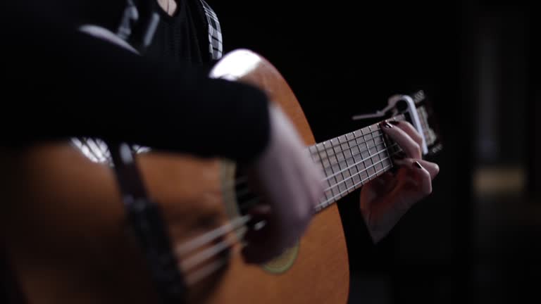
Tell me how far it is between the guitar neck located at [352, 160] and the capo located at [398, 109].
It comes to 19.0 cm.
